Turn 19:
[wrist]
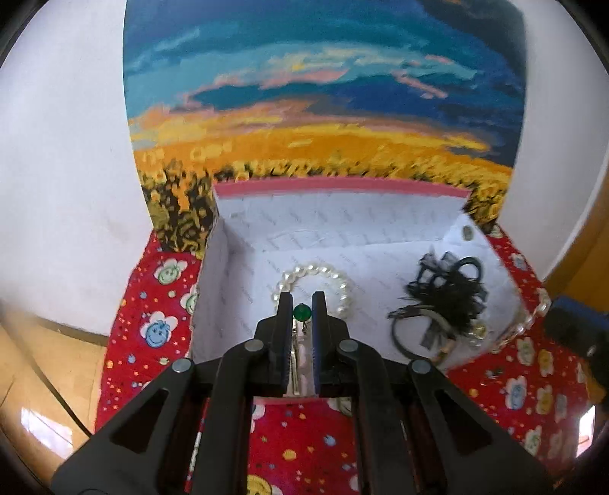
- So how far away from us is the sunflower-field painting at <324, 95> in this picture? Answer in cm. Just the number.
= 17.4
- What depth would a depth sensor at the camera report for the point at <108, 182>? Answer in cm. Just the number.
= 23.6
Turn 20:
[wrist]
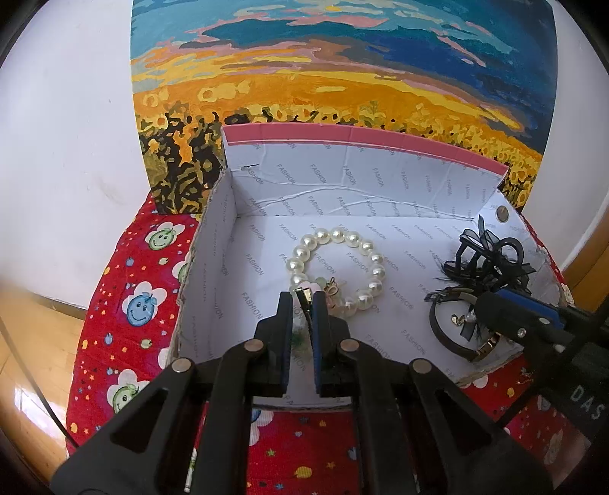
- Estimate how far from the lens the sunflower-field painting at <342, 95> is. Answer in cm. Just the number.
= 15.5
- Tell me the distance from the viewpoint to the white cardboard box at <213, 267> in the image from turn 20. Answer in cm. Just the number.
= 14.8
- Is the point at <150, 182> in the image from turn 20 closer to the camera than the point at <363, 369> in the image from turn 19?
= No
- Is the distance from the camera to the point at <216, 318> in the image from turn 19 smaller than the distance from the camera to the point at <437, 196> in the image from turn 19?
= Yes
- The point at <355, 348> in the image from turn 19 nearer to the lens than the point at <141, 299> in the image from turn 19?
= Yes
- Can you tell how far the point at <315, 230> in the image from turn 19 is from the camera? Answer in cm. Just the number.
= 24.7
